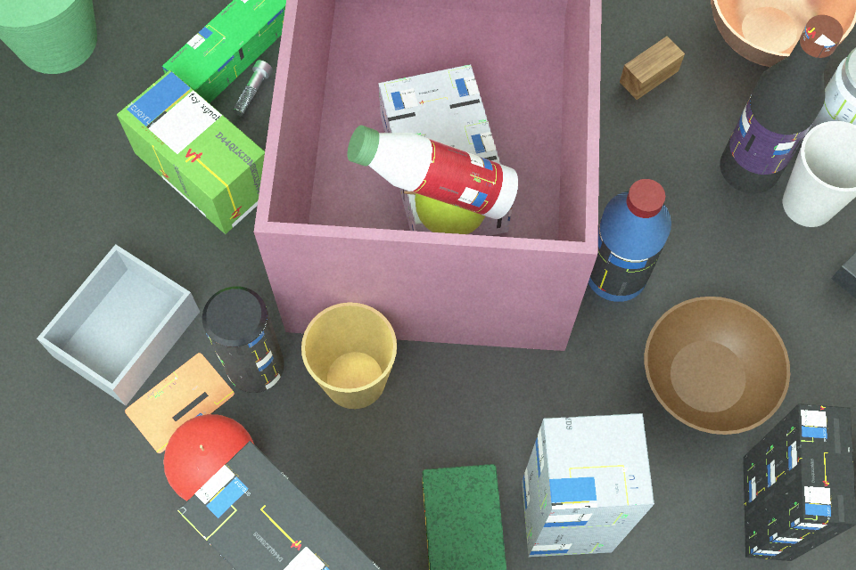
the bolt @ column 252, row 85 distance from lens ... 116.7 cm
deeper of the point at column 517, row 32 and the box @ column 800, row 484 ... the point at column 517, row 32
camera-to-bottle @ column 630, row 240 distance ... 98.3 cm
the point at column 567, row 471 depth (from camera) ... 82.6 cm
